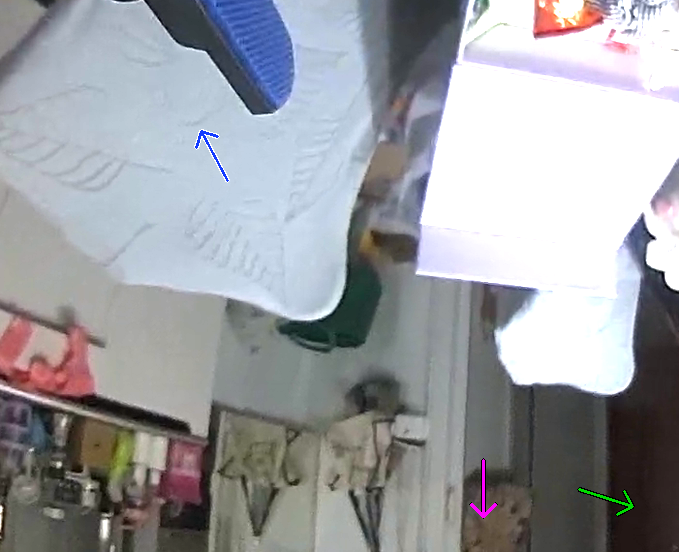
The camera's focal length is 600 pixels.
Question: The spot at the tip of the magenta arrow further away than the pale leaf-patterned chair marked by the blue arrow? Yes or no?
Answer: yes

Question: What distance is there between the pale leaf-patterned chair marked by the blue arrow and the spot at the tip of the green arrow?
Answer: Around 3.83 metres, point to point.

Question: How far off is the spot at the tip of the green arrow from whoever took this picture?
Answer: The spot at the tip of the green arrow sits about 3.36 metres away.

